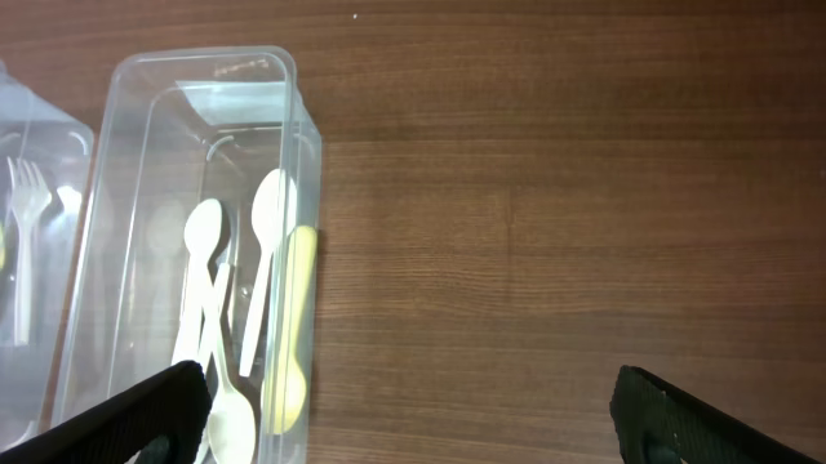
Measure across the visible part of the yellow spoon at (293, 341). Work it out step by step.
True span ≈ 15.5 cm
Opposite edges: (277, 434), (313, 229)
Apparent span = √((313 - 277)² + (434 - 229)²) = 208 px
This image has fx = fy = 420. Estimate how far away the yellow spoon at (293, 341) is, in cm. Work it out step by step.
Distance = focal length · true span / apparent span = 420 · 15.5 / 208 = 31.3 cm
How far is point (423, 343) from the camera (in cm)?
32.8
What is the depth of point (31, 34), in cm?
42.7
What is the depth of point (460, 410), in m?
0.315
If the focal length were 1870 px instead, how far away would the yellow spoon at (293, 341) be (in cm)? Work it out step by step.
Distance = focal length · true span / apparent span = 1870 · 15.5 / 208 = 139.4 cm
